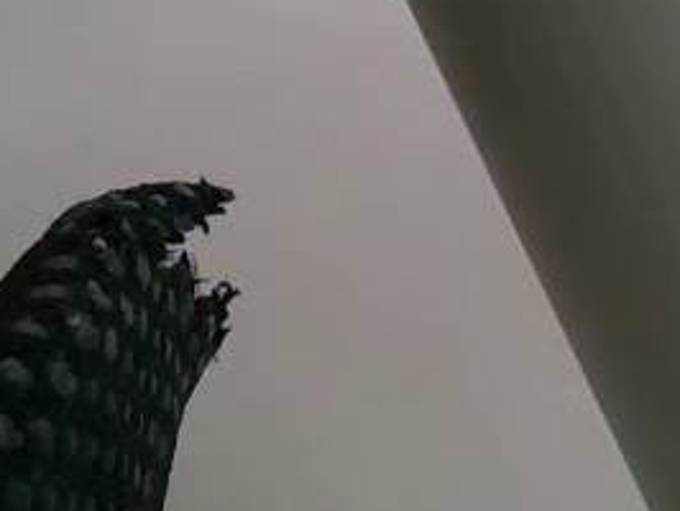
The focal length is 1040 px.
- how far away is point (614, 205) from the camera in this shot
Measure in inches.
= 2.7
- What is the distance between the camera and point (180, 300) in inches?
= 3.4
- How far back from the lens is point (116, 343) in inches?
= 3.0
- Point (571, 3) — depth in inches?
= 2.4
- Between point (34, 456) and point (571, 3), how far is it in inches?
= 1.7
